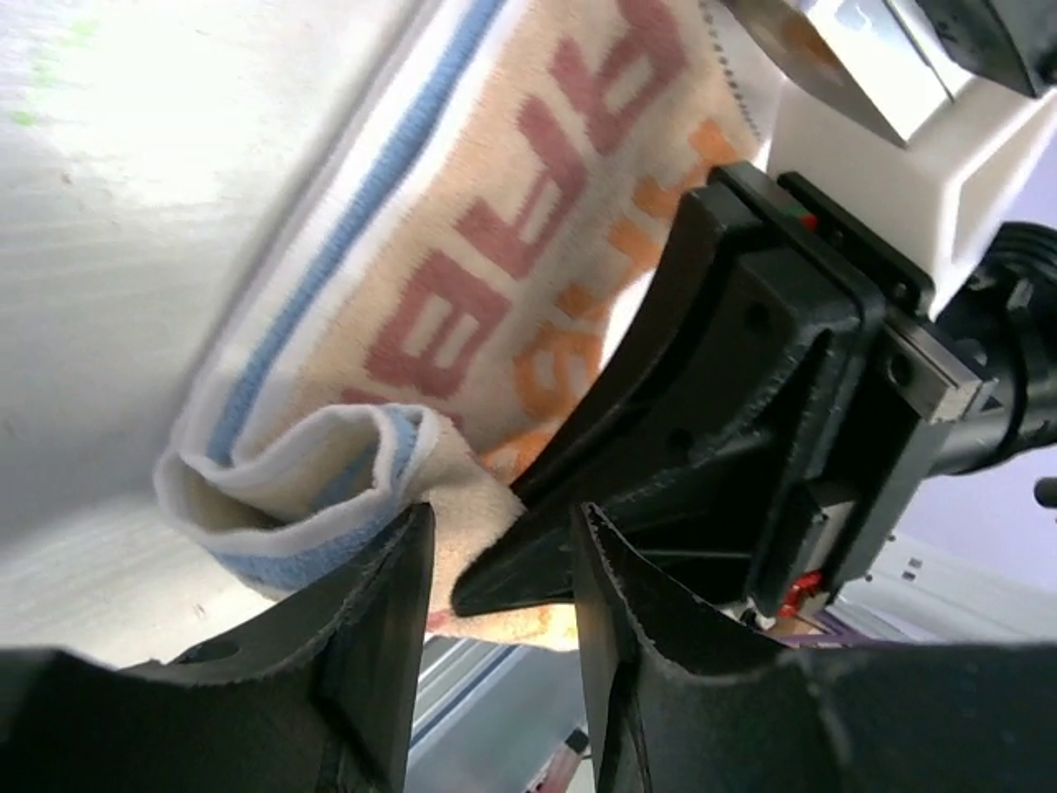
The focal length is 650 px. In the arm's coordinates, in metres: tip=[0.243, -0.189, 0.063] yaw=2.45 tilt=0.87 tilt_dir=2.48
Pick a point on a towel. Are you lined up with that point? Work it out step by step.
Towel: pixel (408, 347)
Where the gripper would land if lowered vertically: (347, 393)
Error right in the picture: about 0.012 m
Error up in the picture: about 0.017 m
Picture right, in the arm's axes = (cos(yaw), sin(yaw)) = (cos(2.45), sin(2.45)) = (-0.770, 0.638)
Picture up, in the arm's axes = (-sin(yaw), cos(yaw)) = (-0.638, -0.770)
Move = error right * picture right + error up * picture up = 0.012 * (-0.770, 0.638) + 0.017 * (-0.638, -0.770) = (-0.020, -0.005) m
New position = tip + move = (0.243, -0.189) + (-0.020, -0.005) = (0.223, -0.194) m
Distance to move = sqrt((-0.020)^2 + (-0.005)^2) = 0.021 m
Lined up (within 0.02 m)? 0.021 >= 0.02, so no
